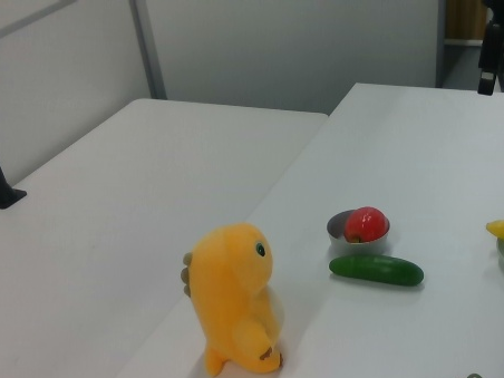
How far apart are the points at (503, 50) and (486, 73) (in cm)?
3.7
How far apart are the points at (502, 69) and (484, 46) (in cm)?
13.5
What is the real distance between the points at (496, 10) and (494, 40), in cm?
4.5
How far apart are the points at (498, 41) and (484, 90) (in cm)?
8.0
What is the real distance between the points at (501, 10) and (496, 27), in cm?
3.1
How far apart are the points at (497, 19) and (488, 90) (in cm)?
9.8
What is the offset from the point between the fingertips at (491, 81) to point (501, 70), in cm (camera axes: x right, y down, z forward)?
2.3, -2.5, 2.8
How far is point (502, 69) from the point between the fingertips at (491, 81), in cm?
4.4
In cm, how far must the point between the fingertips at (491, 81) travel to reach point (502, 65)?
4.5
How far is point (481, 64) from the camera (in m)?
0.950
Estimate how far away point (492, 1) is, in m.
0.936
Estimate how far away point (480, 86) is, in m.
0.994
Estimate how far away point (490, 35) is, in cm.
92.9
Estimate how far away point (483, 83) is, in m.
0.982
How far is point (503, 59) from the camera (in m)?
1.050
